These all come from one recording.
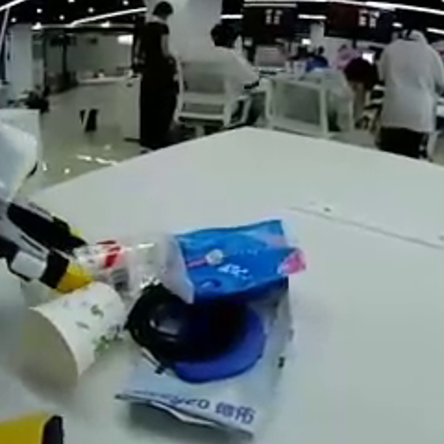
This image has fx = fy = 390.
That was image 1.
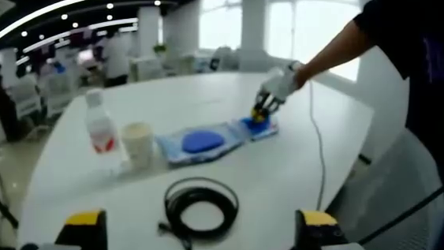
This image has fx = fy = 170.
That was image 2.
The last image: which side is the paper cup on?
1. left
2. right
1.
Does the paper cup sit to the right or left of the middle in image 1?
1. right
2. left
2.
